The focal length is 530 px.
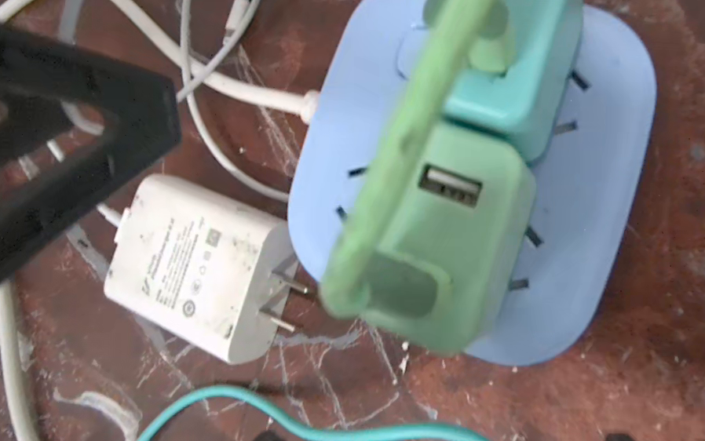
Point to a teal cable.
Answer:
(272, 414)

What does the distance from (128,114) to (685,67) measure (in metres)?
0.16

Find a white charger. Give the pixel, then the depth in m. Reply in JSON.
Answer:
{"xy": [198, 267], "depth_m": 0.195}

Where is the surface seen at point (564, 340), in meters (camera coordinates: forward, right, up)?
(0.135, 0.055, -0.029)

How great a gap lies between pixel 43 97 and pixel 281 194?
11.1 centimetres

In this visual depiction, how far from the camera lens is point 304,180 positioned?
17.2 centimetres

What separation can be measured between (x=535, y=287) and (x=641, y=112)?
0.05m

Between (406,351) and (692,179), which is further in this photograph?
(406,351)

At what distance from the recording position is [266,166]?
0.715 ft

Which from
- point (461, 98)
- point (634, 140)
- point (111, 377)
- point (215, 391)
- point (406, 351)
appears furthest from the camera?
point (111, 377)

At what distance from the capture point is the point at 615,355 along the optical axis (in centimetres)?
15.6

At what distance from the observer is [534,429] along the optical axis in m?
0.17

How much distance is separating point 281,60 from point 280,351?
107 mm

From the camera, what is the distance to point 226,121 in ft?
0.75

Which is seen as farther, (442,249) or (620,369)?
(620,369)

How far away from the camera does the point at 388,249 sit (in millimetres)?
108

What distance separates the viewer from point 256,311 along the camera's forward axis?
0.634 ft

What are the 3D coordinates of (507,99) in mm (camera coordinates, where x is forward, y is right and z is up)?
(98, 30, 22)

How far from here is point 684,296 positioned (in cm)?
14.8
